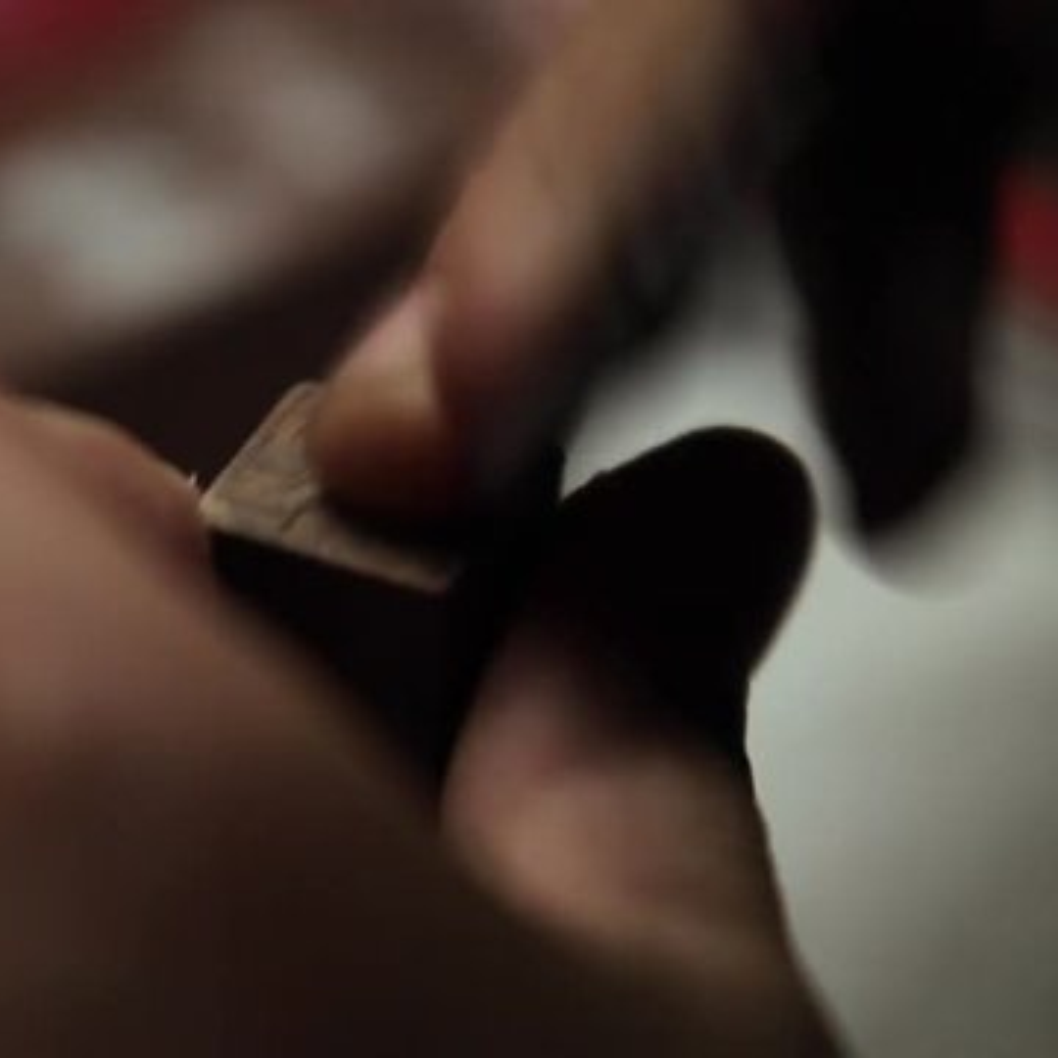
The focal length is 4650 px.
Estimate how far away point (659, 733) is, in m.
0.370
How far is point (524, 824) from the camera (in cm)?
36.6
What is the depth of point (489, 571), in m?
0.363
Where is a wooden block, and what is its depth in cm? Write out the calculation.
Location: (371, 580)
Opposite edges: (221, 471), (483, 662)
Size in pixels = √((483 - 221)² + (662 - 471)²) = 324 px
Real size ≈ 2.5 cm
Distance = focal length × real size / size in pixels = 4650 × 2.5 / 324 = 35.9 cm
